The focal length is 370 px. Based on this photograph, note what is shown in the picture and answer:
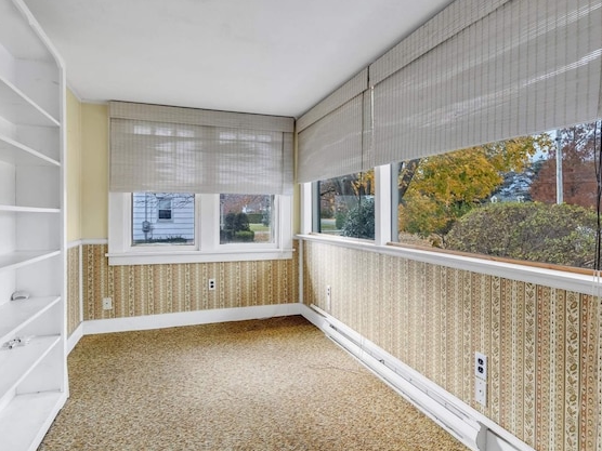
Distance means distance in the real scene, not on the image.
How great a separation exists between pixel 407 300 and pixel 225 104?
2521 mm

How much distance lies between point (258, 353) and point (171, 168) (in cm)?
199

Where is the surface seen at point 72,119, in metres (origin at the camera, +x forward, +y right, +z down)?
(3.34, -2.03, -0.94)

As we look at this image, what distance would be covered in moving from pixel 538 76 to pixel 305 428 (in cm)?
204

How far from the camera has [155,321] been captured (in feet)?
12.6

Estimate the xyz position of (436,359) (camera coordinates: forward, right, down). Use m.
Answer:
(2.21, 0.81, 0.80)

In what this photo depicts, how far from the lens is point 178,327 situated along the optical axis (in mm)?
3860

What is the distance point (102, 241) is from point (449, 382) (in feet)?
10.7

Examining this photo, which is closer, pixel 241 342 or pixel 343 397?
pixel 343 397

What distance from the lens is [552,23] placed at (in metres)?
1.45

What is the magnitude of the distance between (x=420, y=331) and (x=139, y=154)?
119 inches

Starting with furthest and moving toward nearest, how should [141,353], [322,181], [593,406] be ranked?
[322,181] > [141,353] > [593,406]

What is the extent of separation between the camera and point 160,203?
12.8 ft

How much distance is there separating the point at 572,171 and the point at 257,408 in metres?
2.06

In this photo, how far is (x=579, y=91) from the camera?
1364 millimetres

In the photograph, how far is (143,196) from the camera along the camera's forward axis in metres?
3.86

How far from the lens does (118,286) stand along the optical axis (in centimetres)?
373

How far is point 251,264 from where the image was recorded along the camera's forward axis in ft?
13.7

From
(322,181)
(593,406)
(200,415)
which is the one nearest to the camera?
(593,406)

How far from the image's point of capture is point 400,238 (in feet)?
8.84

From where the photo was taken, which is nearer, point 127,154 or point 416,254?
point 416,254

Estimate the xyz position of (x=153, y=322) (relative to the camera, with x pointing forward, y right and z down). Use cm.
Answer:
(382, -149, 99)

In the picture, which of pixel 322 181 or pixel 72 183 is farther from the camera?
pixel 322 181
